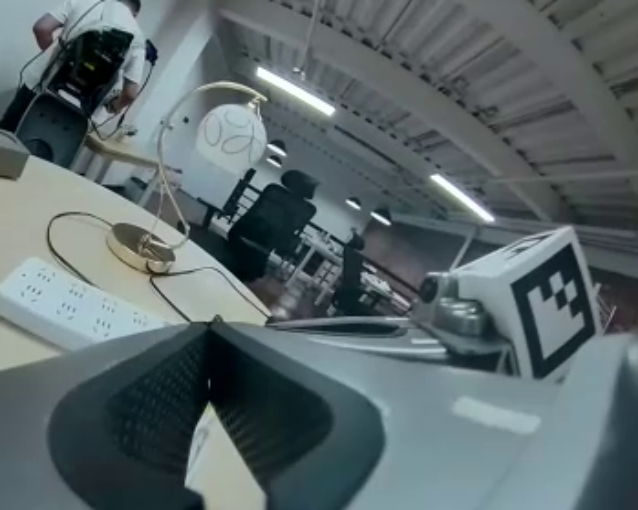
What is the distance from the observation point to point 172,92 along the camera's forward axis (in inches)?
97.24

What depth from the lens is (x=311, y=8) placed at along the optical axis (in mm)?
2338

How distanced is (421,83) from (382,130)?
1.657 metres

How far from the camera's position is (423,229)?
17.947ft

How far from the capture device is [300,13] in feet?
8.102

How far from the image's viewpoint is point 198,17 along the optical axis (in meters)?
2.040

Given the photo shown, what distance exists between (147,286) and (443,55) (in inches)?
124.78

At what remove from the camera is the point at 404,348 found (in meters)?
0.154

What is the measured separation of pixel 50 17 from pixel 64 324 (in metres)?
1.616

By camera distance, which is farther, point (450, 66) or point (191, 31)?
point (450, 66)

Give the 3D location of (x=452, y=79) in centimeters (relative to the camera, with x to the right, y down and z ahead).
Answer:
(156.1, -174.5, 267.0)

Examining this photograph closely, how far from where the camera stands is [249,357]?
8.6 cm

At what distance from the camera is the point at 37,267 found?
197 millimetres

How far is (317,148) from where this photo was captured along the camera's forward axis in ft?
15.677

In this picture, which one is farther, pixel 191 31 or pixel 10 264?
pixel 191 31

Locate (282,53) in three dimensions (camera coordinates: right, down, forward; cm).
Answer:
(-33.8, -286.1, 333.6)

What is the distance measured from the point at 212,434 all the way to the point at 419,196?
18.274 ft

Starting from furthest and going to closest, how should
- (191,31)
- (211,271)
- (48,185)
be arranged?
(191,31)
(211,271)
(48,185)

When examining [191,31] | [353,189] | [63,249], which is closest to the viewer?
[63,249]

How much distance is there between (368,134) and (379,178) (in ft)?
2.804

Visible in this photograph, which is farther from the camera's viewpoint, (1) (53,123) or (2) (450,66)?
(2) (450,66)

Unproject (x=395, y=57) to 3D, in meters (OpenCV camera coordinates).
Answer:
(1.016, -2.110, 2.733)

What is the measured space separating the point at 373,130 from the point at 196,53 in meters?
3.137
